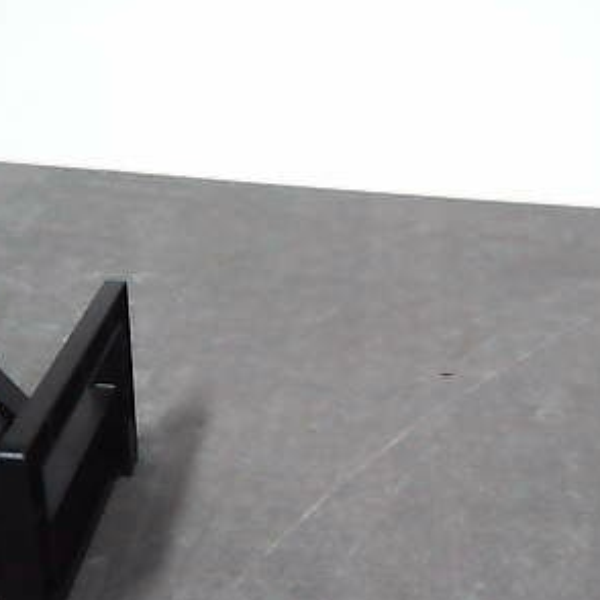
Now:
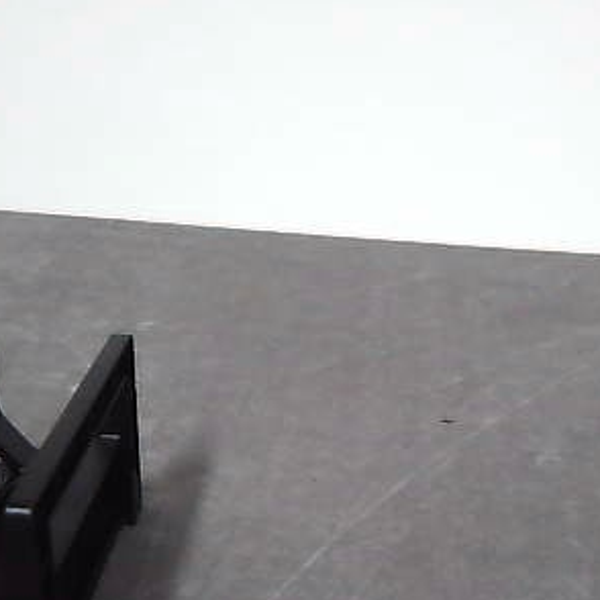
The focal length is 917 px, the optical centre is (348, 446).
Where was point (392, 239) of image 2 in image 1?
[392, 192]
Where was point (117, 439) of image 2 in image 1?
[112, 389]
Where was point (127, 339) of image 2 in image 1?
[121, 286]
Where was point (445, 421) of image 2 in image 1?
[445, 374]
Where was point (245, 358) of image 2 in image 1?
[242, 310]
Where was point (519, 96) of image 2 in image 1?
[522, 44]
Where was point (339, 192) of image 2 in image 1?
[338, 143]
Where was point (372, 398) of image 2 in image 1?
[371, 351]
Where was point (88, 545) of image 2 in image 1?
[84, 494]
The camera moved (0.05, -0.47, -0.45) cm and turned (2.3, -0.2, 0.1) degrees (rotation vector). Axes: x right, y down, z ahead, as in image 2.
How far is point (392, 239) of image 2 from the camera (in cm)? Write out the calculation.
Same point in image 1: (392, 192)
Lens distortion: small
Without the rotation = (392, 192) rotated by (-2.3, 0.2, -0.1) degrees = (394, 231)
Shift in y = 231 − 239 = -8 px, too small to triangulate
Depth ≈ 71.4 cm
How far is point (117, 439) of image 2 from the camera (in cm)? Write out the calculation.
Same point in image 1: (112, 389)
Lens distortion: small
Without the rotation = (112, 389) rotated by (-2.3, 0.2, -0.1) degrees = (116, 426)
Shift in y = 426 − 439 = -13 px
Pixels from centre = 426 − 446 = -20 px
Depth = (focal length × move down − pixels from centre × move ahead) / shift = (917 × (-0.47) − (-20) × (-0.45)) / (-13) = (-430.99 − 9) / (-13) = -439.99 / (-13) = 33.8 cm
